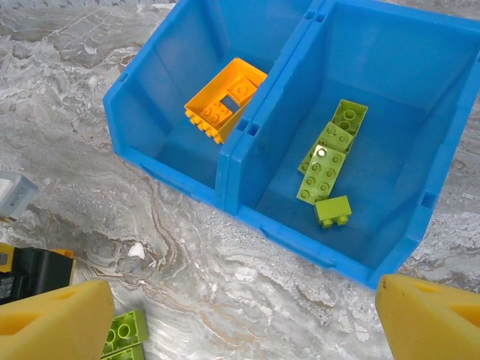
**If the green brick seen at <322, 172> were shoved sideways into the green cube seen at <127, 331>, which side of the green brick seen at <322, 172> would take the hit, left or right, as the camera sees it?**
left

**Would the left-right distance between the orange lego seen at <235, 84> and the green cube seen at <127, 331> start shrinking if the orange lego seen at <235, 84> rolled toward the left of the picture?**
yes

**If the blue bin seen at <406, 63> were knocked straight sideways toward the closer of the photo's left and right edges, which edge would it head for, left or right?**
right

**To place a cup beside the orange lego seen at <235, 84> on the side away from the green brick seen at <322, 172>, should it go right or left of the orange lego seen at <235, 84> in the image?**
left

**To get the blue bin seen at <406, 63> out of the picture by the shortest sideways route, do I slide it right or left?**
right

